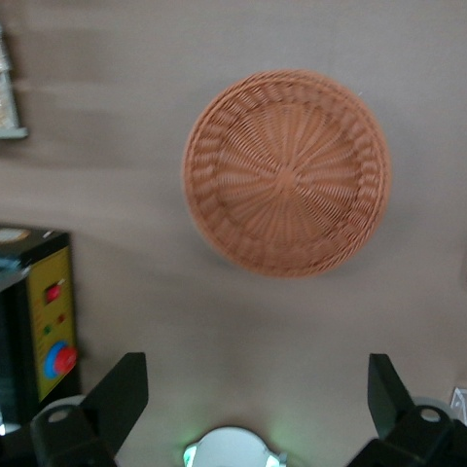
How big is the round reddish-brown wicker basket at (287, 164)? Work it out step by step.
Physical span ≈ 28.9 cm
Edge pixels: (183, 173), (389, 173)
Span in pixels = 389 − 183 = 206 px
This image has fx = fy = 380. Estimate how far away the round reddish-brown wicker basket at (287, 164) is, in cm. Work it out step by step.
Depth = focal length × physical span / span in pixels = 380 × 28.9 / 206 = 53.3 cm
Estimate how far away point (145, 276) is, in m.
0.646
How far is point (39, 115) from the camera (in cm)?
57.6
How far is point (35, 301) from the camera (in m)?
0.551
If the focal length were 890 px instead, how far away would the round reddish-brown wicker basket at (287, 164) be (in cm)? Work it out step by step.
Depth = focal length × physical span / span in pixels = 890 × 28.9 / 206 = 124.9 cm
